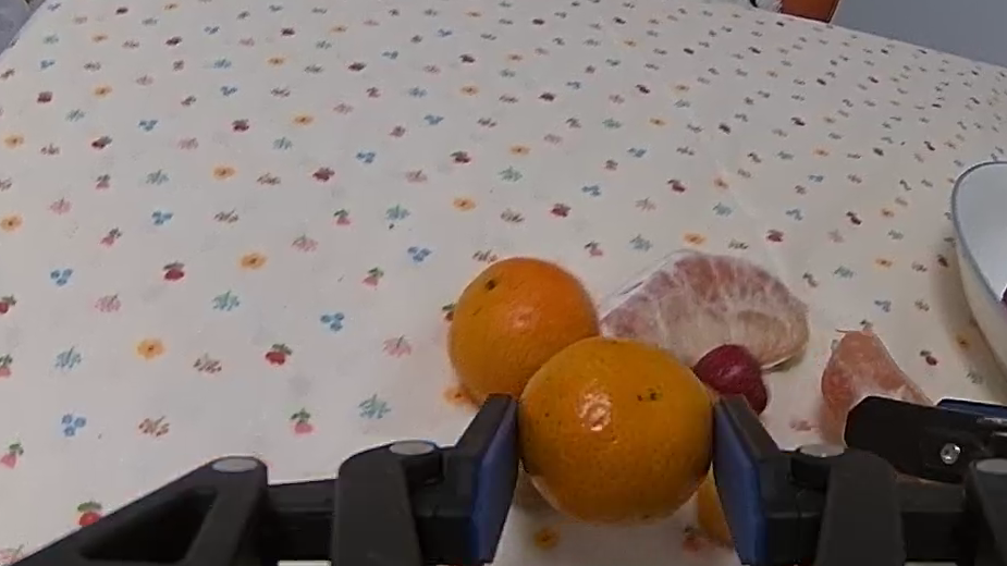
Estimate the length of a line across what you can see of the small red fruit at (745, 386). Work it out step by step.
Physical size: about 2.4 cm
Edge pixels: (709, 350), (765, 406)
Size in the image = sqrt((765 - 709)^2 + (406 - 350)^2) = 79 px
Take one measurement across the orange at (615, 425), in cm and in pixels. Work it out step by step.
Physical size: about 3.4 cm
Edge pixels: (615, 340), (615, 521)
Size in the image = 521 - 340 = 181 px
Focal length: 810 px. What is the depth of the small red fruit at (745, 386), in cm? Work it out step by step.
Distance from the camera = focal length * physical size / size in the image = 810 * 2.4 / 79 = 24.6 cm
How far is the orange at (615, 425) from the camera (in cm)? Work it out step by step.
Distance from the camera = focal length * physical size / size in the image = 810 * 3.4 / 181 = 15.2 cm
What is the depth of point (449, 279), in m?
0.259
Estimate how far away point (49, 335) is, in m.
0.188
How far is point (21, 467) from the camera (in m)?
0.154
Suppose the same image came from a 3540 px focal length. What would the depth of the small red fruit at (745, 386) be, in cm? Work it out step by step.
Distance from the camera = focal length * physical size / size in the image = 3540 * 2.4 / 79 = 107.5 cm
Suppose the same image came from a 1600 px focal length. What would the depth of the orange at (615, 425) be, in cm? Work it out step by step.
Distance from the camera = focal length * physical size / size in the image = 1600 * 3.4 / 181 = 30.1 cm
